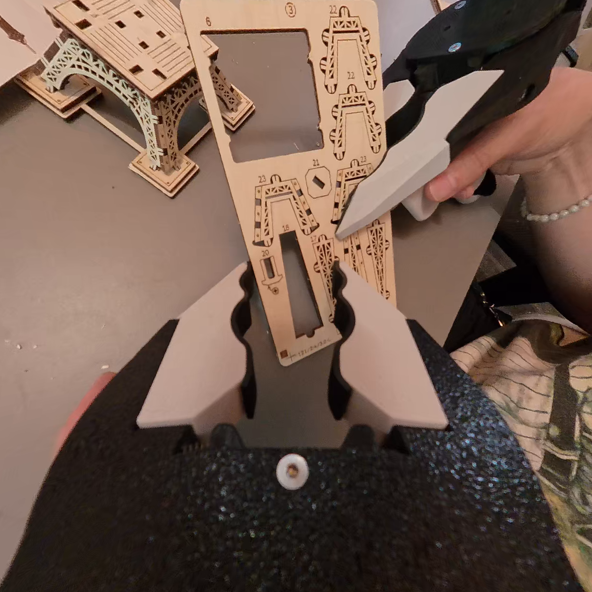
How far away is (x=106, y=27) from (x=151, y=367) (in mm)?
142

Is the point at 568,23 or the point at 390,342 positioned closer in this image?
the point at 390,342

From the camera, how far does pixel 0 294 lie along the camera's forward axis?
113 mm

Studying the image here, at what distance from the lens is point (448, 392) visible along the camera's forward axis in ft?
0.229

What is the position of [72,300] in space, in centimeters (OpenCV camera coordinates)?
(-10.5, 0.2, 12.2)

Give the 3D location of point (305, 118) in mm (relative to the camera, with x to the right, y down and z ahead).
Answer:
(7, -126, 183)

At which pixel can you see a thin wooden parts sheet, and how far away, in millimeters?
(286, 190), 127 millimeters

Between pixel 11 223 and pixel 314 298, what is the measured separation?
0.150m

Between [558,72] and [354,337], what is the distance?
197mm

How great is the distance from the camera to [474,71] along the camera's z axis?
13.1 cm

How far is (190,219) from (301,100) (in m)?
0.121

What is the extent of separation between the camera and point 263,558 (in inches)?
1.60

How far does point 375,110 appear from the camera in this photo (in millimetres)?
133

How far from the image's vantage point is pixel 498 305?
1.375 ft

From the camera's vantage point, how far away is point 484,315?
300mm

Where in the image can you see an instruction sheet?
[3, 32]

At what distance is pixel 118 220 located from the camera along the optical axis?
0.133 meters

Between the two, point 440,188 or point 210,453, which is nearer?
point 210,453

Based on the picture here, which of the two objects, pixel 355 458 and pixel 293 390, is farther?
pixel 293 390

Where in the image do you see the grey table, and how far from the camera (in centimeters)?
[67, 251], 12.4 centimeters
